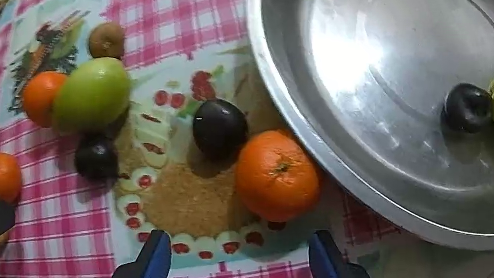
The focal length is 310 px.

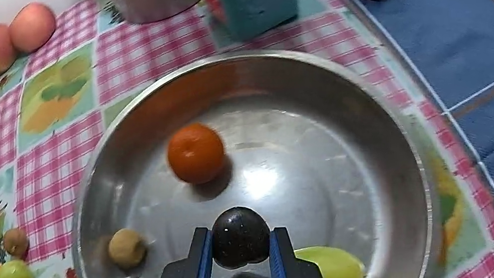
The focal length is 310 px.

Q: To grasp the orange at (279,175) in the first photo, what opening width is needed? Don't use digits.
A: Three centimetres
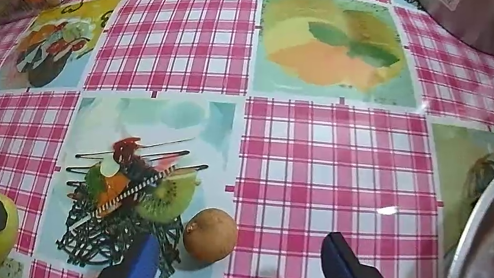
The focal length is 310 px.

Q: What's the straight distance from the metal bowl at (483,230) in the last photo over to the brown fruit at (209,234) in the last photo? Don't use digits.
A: Sixteen centimetres
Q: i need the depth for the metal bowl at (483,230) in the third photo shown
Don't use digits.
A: Thirteen centimetres
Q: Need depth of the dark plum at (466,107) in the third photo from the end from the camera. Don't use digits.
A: Twelve centimetres
